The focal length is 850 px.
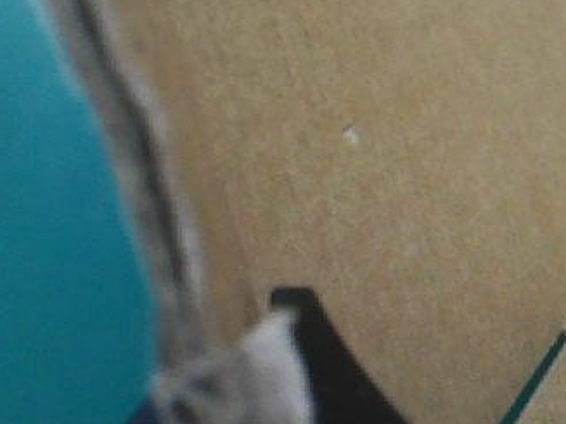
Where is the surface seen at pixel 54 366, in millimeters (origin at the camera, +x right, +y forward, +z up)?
(-104, 395, -69)

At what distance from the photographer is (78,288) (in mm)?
391

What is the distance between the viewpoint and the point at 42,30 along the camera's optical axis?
1.287 ft

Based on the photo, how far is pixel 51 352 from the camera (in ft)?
1.296

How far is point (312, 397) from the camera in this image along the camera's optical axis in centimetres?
8.9

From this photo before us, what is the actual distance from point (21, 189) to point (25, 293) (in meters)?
0.048

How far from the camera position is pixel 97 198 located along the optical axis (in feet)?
1.271

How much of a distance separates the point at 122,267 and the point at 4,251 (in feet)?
0.197

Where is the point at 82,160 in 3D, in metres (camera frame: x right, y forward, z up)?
(-0.092, 0.389, 0.024)

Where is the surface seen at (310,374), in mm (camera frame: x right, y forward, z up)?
(3, 93, -17)

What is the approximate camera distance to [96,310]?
0.389 m

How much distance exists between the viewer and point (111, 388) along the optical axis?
38.8 cm

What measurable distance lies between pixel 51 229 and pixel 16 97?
0.212 ft

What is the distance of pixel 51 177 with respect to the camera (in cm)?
39.3

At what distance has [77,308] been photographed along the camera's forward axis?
15.40 inches
